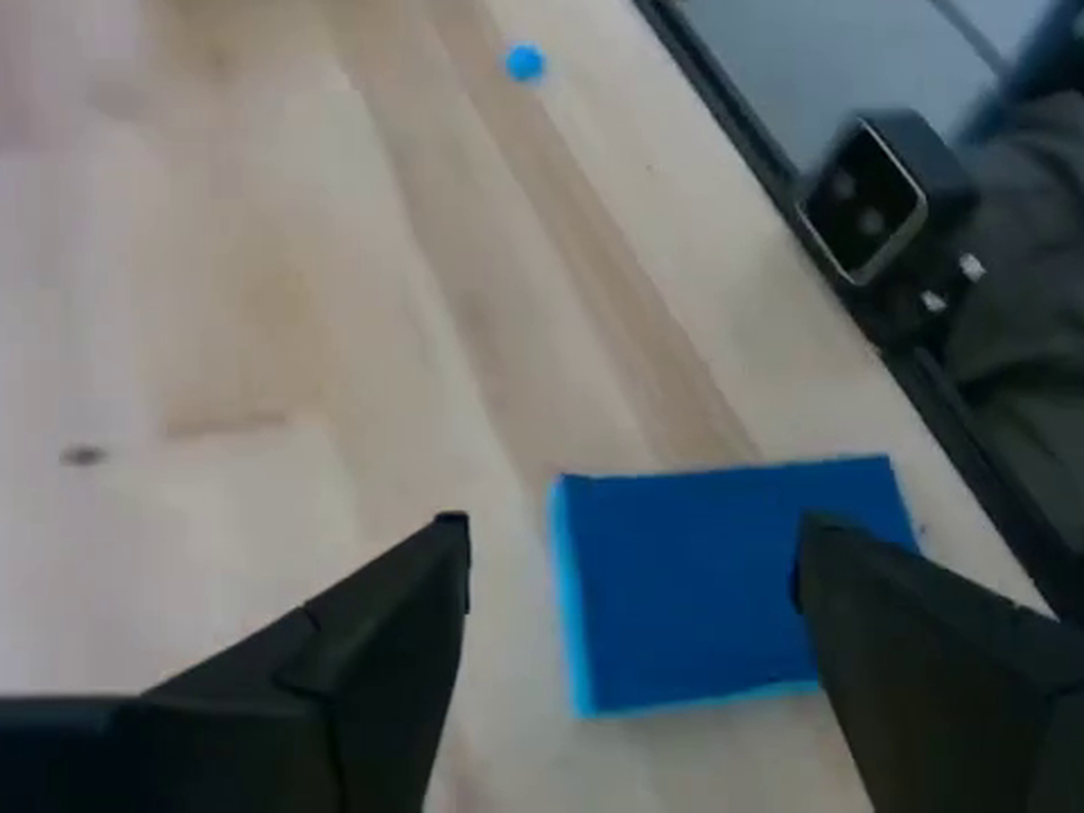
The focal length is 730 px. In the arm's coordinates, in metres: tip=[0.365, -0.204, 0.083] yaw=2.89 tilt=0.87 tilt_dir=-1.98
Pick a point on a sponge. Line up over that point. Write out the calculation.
Sponge: at (735, 586)
Spot straight below the gripper: (543, 662)
Offset right in the image ≈ 0.050 m
Offset up in the image ≈ 0.019 m
Image right, in the arm's axes = (cos(yaw), sin(yaw)) = (cos(2.89), sin(2.89)) = (-0.969, 0.249)
Image up, in the arm's axes = (-sin(yaw), cos(yaw)) = (-0.249, -0.969)
Move = offset right × image right + offset up × image up = 0.050 × (-0.969, 0.249) + 0.019 × (-0.249, -0.969) = (-0.053, -0.006) m
New position = tip + move = (0.365, -0.204) + (-0.053, -0.006) = (0.312, -0.210) m
Length of the move = √((-0.053)² + (-0.006)²) = 0.053 m
Already lined up (within 0.02 m)? 0.053 ≥ 0.02, so no
